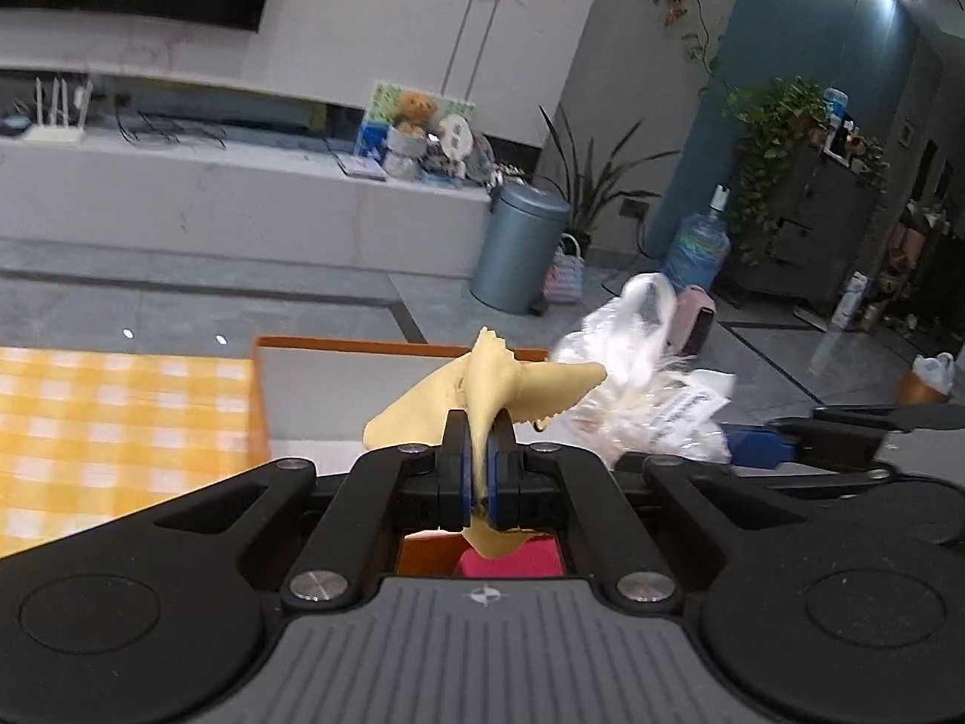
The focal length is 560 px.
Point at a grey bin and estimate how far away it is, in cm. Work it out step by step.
Pixel: (529, 218)
Edges: (494, 308), (538, 189)
Size in pixels = √((538 − 494)² + (308 − 189)²) = 127 px
Actual size ≈ 43.8 cm
Distance = focal length × actual size ÷ size in pixels = 560 × 43.8 ÷ 127 = 193.1 cm
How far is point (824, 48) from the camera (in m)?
2.627
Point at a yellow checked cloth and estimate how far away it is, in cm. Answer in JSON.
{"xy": [101, 450], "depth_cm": 39.0}
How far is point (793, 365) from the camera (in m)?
2.297
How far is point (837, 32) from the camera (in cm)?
261.8
